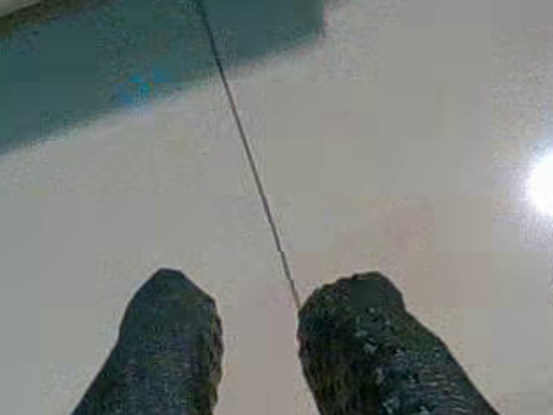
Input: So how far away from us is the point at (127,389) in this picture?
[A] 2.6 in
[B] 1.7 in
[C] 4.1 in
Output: [A]
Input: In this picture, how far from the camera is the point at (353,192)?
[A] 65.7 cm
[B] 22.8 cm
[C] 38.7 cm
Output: [A]
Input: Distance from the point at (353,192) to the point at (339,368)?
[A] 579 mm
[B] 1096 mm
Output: [A]
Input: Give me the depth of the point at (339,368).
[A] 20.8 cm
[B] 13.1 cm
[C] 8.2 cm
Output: [C]
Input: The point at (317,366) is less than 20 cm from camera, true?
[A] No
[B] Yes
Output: [B]
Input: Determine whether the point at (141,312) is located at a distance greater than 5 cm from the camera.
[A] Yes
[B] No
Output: [A]
